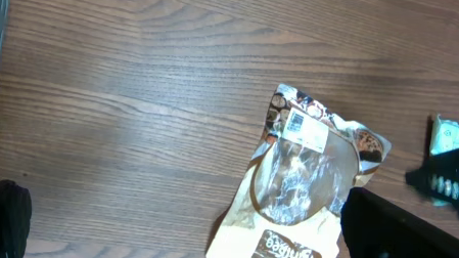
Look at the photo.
| the white barcode label at x=306, y=132 horizontal side vs hand | right |
